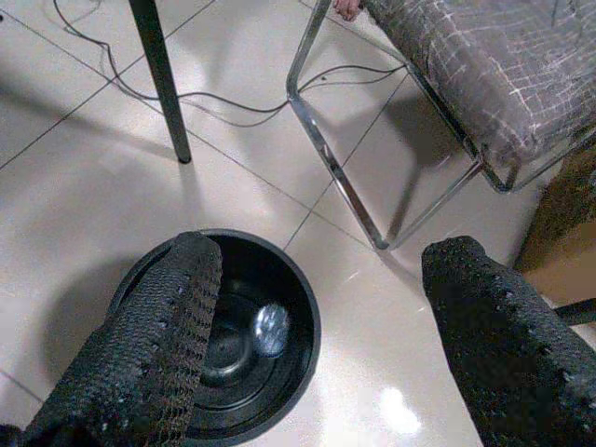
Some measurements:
Give me the range from the camera to the point at (476, 401). Give it in cm. No need to be exact. 8cm
How much distance separates the camera from the point at (559, 322)? Give it in cm. No need to be exact. 6cm
Depth reading at the point at (193, 254)? Give it in cm. No need to be exact. 9cm
So how far away from us is the point at (333, 72) in this picture? Give it in cm. No need to be exact. 90cm
